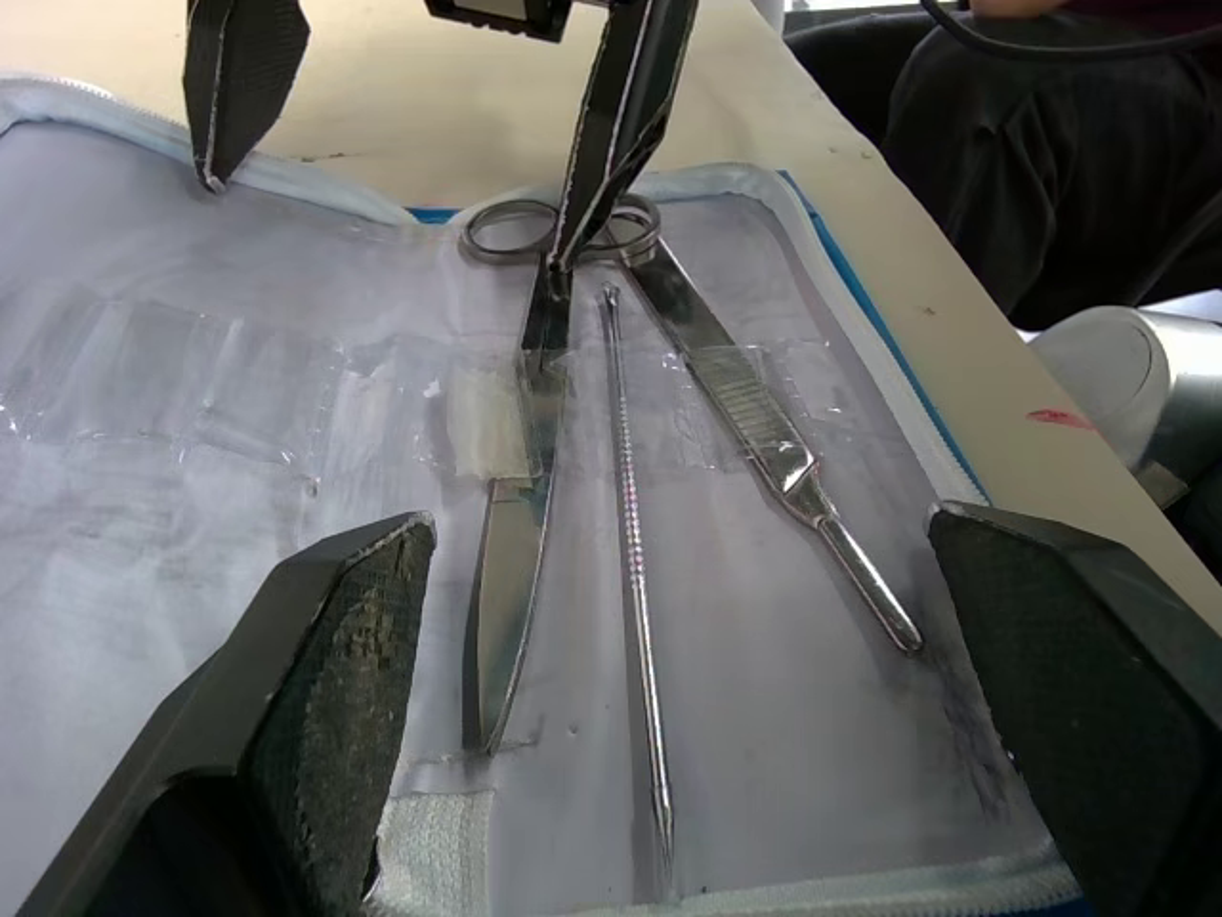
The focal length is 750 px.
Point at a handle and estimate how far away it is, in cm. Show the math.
Position in the image: (860, 568)
Edge pixels: (822, 516), (917, 652)
Apparent span = sqrt((917 - 822)^2 + (652 - 516)^2) = 166 px
True span ≈ 2.4 cm
Distance from the camera = focal length * true span / apparent span = 750 * 2.4 / 166 = 10.8 cm
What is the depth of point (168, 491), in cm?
10.6
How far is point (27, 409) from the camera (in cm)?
11.1
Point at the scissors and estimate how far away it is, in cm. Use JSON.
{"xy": [516, 520], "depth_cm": 11.0}
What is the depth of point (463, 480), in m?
0.115
